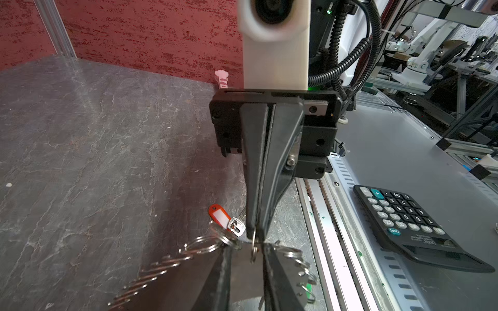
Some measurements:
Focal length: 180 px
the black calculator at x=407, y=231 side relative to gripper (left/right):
Right
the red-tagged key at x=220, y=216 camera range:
10.1 inches
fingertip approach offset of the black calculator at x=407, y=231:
4.8 inches
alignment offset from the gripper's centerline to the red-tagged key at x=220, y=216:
Left: 1.4 inches, down: 4.1 inches
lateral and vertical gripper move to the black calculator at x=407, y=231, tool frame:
Right: 9.5 inches, down: 5.0 inches
